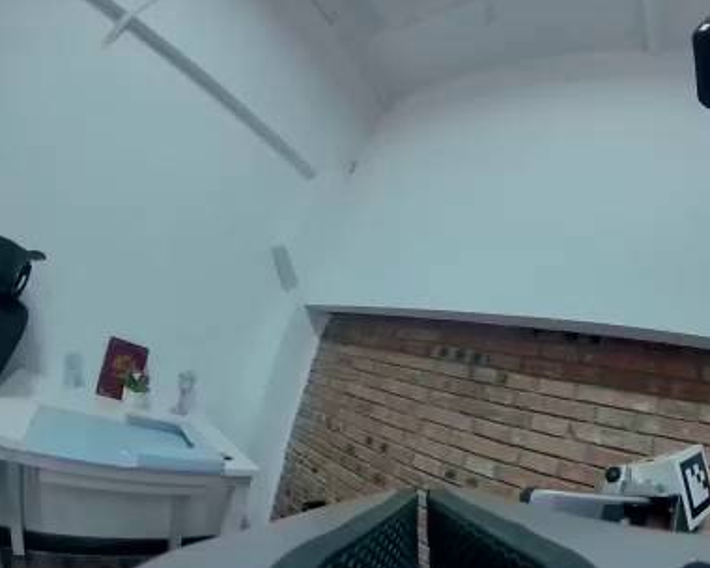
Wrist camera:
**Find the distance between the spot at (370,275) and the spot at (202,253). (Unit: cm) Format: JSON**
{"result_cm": 74.5}

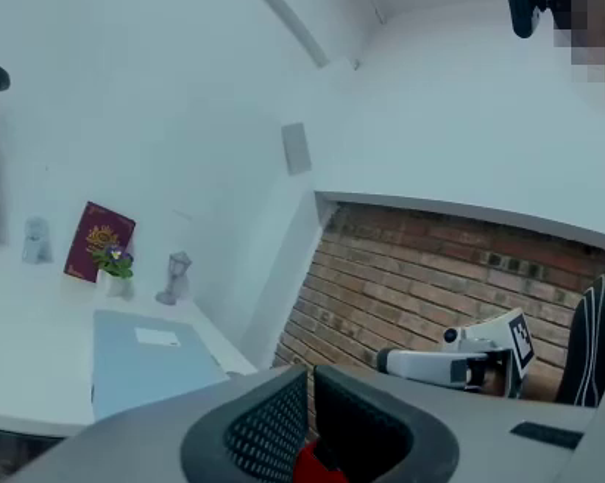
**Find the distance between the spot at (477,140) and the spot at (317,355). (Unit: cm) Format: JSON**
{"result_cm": 100.6}

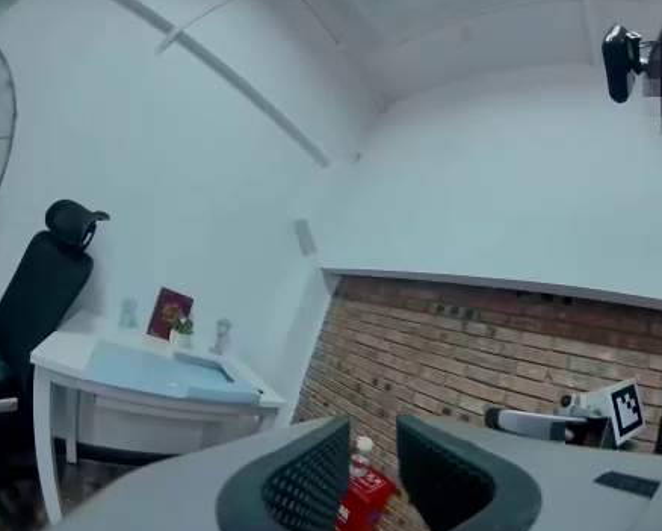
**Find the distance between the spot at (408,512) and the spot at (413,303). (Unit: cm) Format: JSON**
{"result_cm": 90.8}

